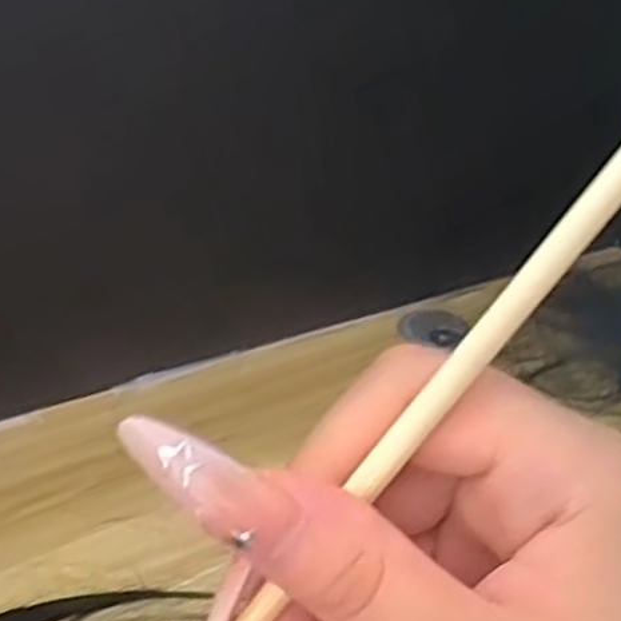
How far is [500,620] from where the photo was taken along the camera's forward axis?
153 mm

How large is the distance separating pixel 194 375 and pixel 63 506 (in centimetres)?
15.3

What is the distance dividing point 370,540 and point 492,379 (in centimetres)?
3.6

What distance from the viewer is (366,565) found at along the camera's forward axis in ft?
0.484

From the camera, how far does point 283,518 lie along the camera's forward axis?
147mm

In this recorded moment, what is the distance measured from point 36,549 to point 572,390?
39.3 cm

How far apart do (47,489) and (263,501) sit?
423 mm

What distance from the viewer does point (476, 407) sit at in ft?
0.529

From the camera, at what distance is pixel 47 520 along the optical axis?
1.704 feet

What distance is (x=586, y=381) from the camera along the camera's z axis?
2.235 feet

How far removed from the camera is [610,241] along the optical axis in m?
0.900

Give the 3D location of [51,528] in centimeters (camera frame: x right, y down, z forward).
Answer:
(-13.9, 11.8, 51.3)

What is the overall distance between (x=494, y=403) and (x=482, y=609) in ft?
0.117

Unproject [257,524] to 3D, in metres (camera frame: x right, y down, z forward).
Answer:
(-0.008, 0.034, 0.146)

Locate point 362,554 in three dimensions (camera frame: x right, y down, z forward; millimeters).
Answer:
(8, 39, 148)

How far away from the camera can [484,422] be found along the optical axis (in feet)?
0.528

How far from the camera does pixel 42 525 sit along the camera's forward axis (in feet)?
1.695
